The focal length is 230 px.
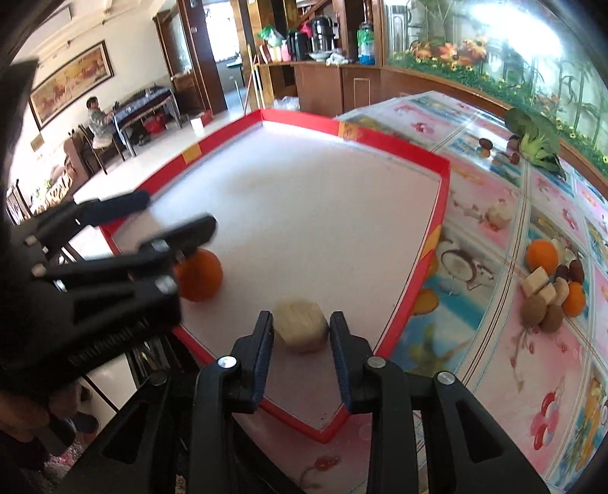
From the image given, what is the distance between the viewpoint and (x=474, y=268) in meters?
0.145

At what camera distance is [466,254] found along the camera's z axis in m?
0.154

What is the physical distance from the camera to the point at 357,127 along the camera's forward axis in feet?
0.738

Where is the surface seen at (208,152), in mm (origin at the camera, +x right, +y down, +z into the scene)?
(-112, -125, 244)

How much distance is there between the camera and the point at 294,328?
4.22 inches

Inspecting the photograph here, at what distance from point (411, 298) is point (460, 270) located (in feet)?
0.238

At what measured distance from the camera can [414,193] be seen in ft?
0.633

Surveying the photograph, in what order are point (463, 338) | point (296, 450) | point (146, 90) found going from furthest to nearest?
point (146, 90), point (463, 338), point (296, 450)

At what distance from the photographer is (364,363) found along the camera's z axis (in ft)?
0.245

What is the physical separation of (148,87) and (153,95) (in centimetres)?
127.0

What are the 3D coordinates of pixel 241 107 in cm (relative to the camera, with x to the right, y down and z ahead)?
(-87.0, -217.9, 283.7)

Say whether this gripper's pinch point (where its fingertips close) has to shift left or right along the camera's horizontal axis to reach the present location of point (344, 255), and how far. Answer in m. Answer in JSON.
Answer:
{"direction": "right", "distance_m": 0.028}

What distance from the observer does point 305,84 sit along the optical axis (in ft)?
4.203

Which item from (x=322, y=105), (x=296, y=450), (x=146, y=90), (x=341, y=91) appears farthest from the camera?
(x=146, y=90)

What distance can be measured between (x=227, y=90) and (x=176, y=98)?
0.896 meters

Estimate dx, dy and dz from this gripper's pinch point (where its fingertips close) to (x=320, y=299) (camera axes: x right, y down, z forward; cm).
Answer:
(1.0, -1.1, 1.1)

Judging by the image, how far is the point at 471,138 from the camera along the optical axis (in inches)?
11.19

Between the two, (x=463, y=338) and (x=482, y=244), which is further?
(x=482, y=244)

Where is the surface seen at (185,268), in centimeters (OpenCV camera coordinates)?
(-6.6, 0.6, 12.2)

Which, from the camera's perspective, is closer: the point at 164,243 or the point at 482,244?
the point at 164,243

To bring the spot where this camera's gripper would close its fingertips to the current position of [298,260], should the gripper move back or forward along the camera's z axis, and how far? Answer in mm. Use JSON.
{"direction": "forward", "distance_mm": 29}

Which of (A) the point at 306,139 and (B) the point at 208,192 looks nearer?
(B) the point at 208,192

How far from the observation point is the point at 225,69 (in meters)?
2.873

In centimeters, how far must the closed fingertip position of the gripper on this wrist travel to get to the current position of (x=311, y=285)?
2.6

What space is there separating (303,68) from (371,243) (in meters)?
1.589

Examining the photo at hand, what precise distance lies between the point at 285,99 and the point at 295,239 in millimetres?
1911

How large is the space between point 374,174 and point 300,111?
1627 mm
